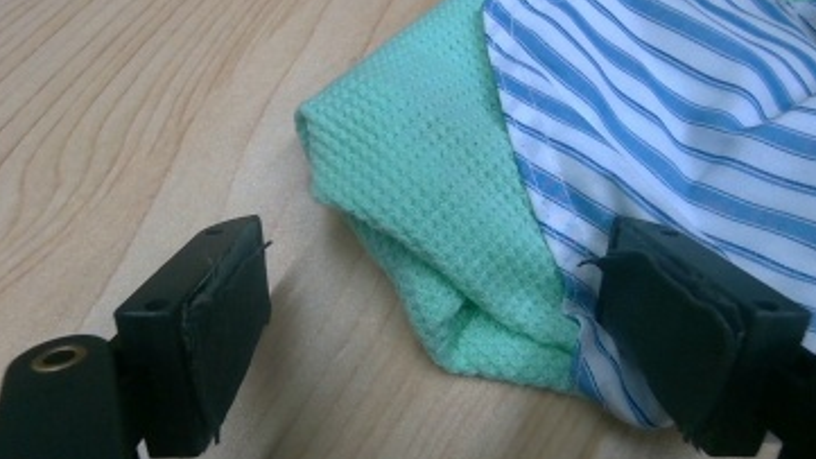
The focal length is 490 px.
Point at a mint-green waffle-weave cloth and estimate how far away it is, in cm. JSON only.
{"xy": [401, 130], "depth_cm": 9.1}
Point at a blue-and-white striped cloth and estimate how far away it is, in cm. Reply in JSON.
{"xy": [695, 125], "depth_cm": 10.4}
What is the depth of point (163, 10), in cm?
13.7
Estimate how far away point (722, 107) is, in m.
0.11
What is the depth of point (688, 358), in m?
0.07
